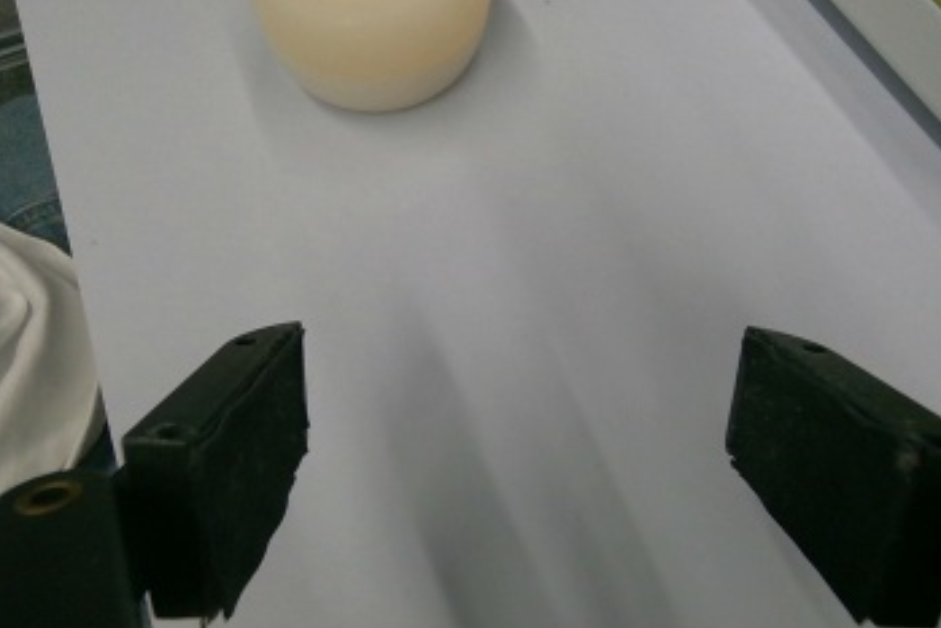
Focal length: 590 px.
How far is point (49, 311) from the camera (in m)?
0.26
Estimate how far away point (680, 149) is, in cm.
16.1
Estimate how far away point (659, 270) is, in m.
0.15
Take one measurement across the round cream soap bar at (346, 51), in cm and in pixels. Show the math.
True size: about 5.3 cm
Edges: (276, 51), (475, 51)
Size in the image = 475 - 276 = 199 px
